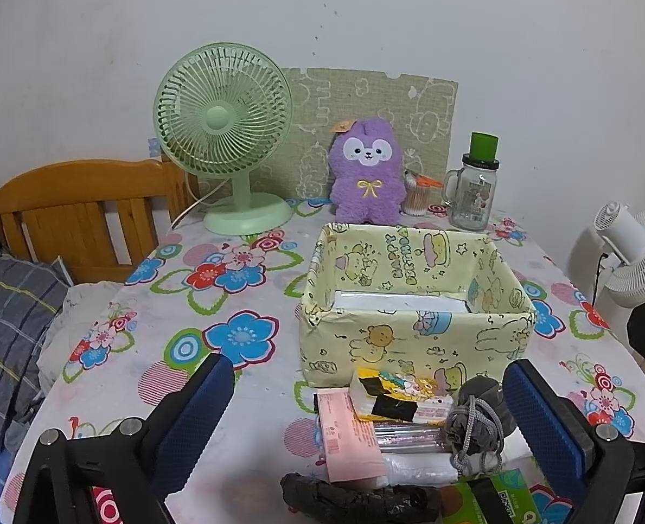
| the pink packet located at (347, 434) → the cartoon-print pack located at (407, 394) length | 5.5 centimeters. |
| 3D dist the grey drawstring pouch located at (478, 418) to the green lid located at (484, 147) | 49.0 centimeters. |
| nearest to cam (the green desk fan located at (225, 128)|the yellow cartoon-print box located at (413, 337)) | The yellow cartoon-print box. |
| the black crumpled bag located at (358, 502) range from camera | 16.3 centimeters. |
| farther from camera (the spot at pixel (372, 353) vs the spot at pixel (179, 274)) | The spot at pixel (179, 274). |
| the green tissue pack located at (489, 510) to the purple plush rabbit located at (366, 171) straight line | 53.6 centimeters. |
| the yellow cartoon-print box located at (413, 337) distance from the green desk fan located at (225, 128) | 38.1 centimeters. |
